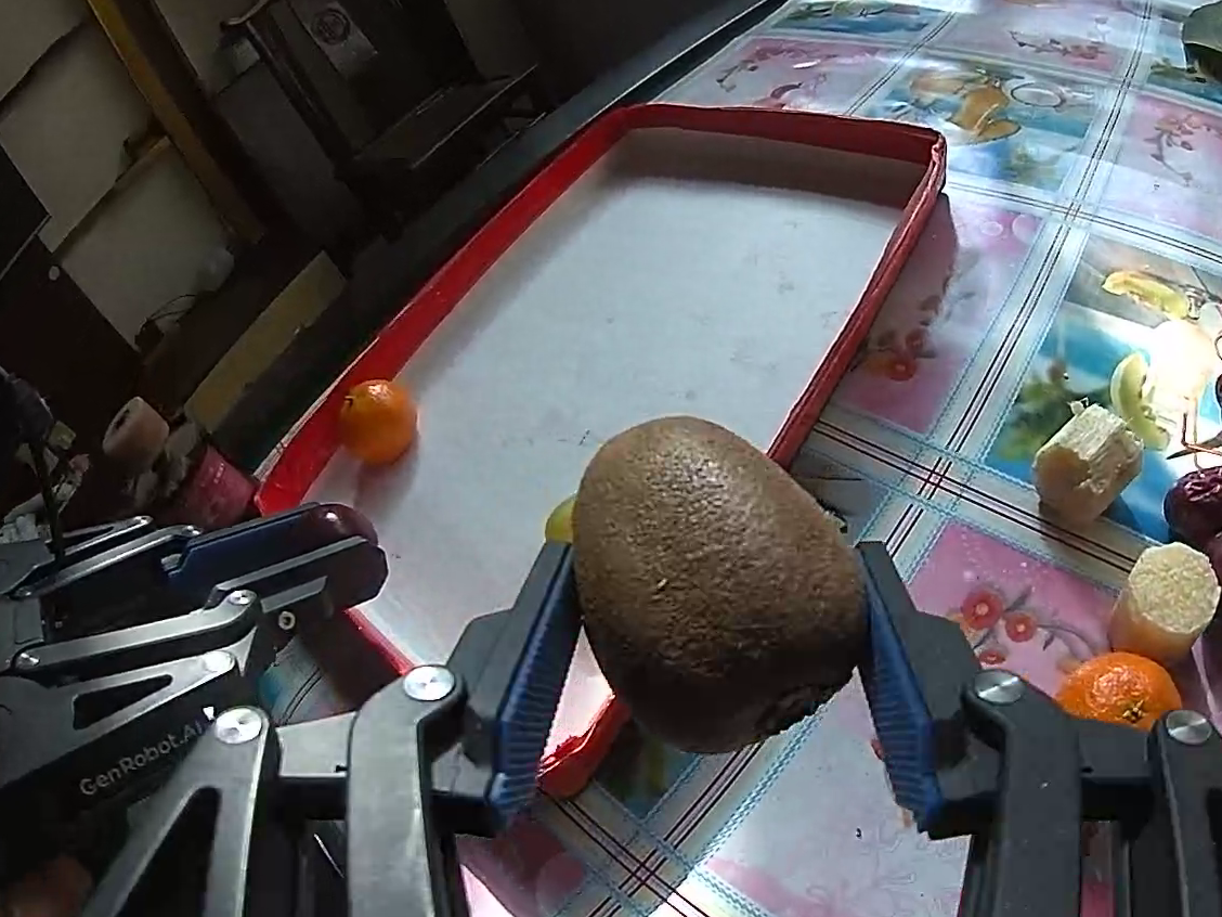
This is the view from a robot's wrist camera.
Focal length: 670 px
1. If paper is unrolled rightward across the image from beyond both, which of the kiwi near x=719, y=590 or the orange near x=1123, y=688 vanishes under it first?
the kiwi
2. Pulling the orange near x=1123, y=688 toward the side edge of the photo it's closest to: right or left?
right
